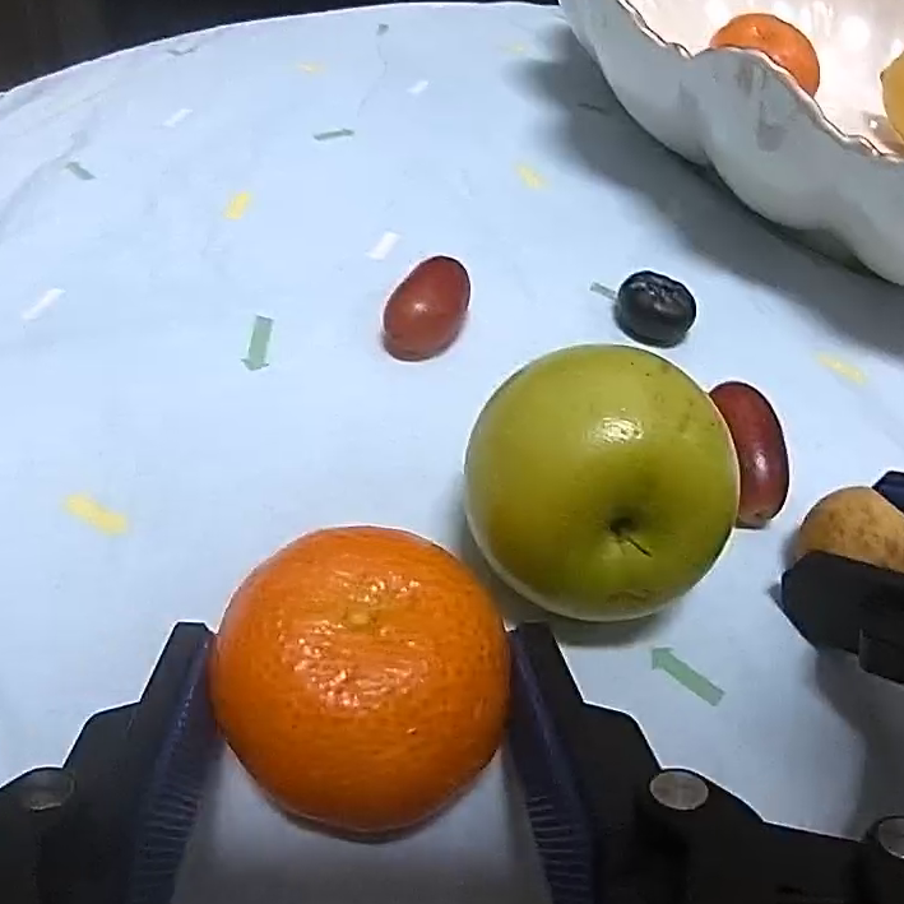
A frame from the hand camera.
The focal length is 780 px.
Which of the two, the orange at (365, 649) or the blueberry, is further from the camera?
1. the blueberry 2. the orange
1
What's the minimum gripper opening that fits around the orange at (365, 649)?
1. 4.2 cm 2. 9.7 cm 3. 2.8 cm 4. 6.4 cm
1
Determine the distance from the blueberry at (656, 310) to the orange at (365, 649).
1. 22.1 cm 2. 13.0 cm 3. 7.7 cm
2
